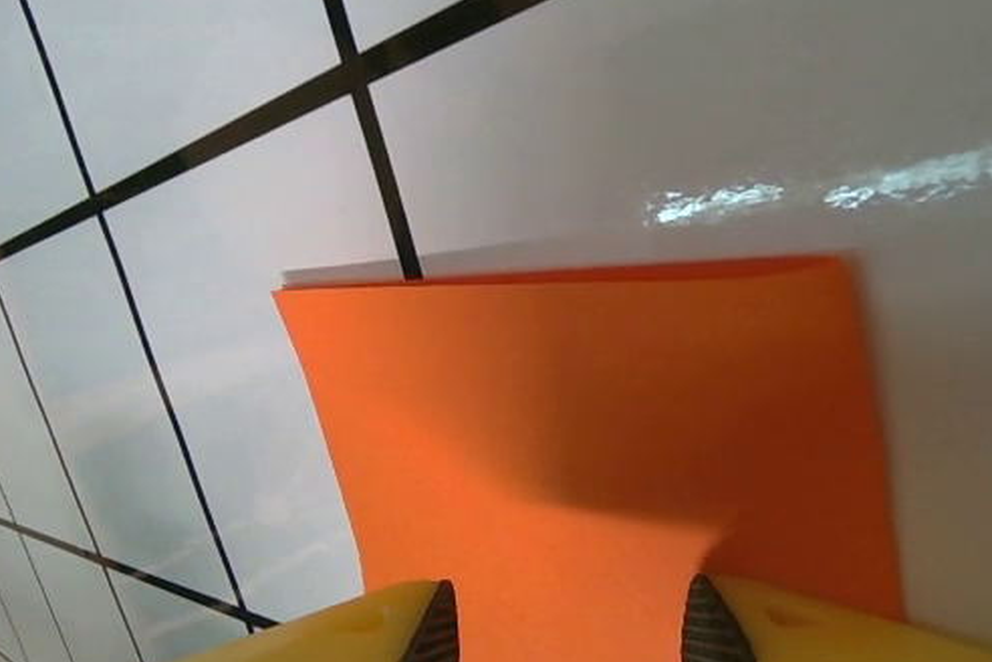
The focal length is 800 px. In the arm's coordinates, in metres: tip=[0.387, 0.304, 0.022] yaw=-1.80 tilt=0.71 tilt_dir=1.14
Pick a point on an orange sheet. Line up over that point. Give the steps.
Orange sheet: at (557, 440)
Going straight down, the gripper lands at: (616, 585)
Gap right in the image ~ -0.007 m
Gap up in the image ~ 0.019 m
Image right, in the arm's axes = (cos(yaw), sin(yaw)) = (cos(-1.80), sin(-1.80)) = (-0.227, -0.974)
Image up, in the arm's axes = (-sin(yaw), cos(yaw)) = (0.974, -0.227)
Move = gap right * image right + gap up * image up = -0.007 * (-0.227, -0.974) + 0.019 * (0.974, -0.227) = (0.020, 0.003) m
Target = tip + move = (0.387, 0.304) + (0.020, 0.003) = (0.407, 0.307) m
Distance to move = sqrt(0.020**2 + 0.003**2) = 0.02022 m
Lined up already (within 0.02 m)? 0.02022 >= 0.02, so no
